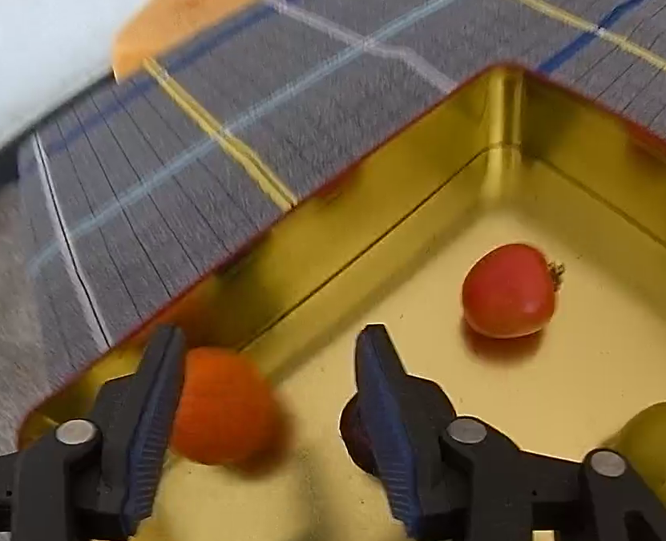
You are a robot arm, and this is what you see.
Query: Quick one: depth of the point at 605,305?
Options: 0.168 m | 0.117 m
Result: 0.168 m
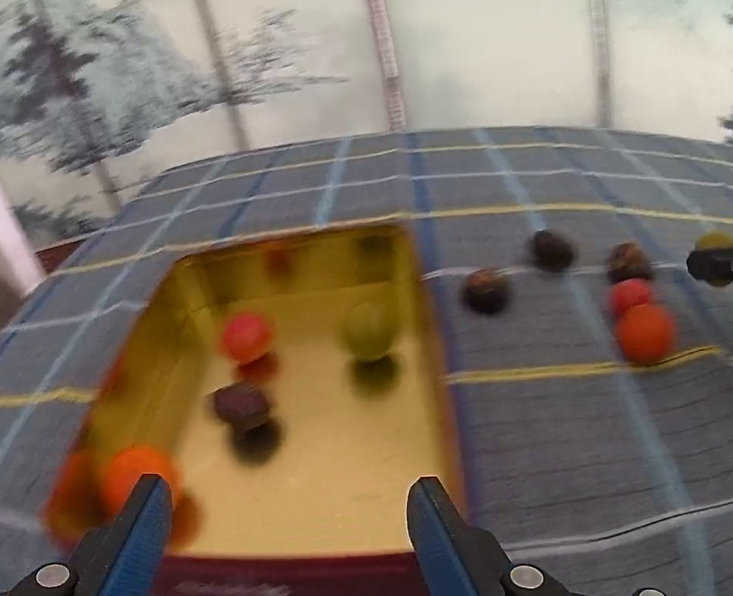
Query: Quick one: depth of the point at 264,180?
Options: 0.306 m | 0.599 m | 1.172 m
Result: 0.599 m
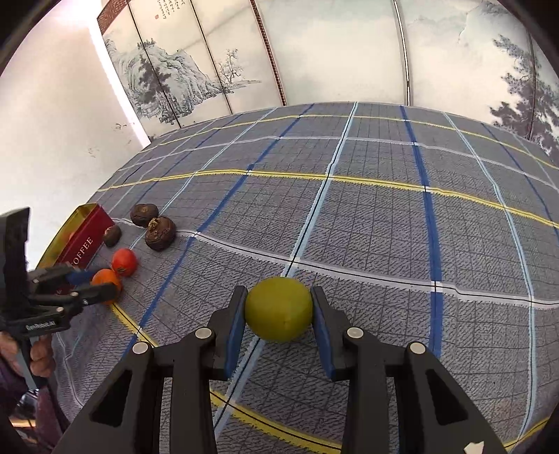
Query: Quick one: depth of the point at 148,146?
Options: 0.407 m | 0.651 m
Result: 0.651 m
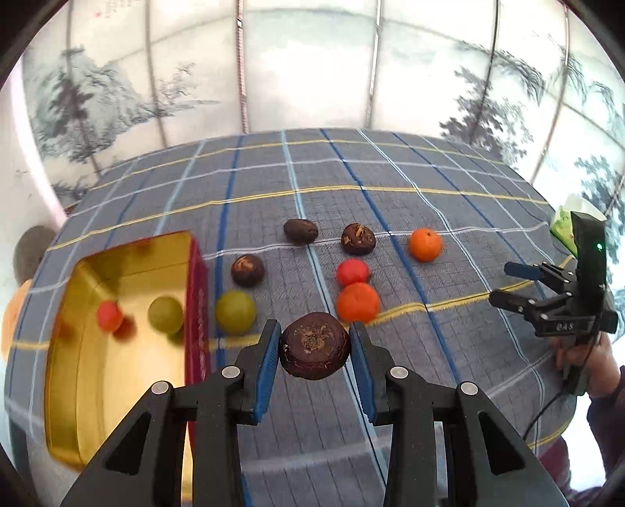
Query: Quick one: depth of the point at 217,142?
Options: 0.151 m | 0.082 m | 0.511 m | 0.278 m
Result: 0.511 m
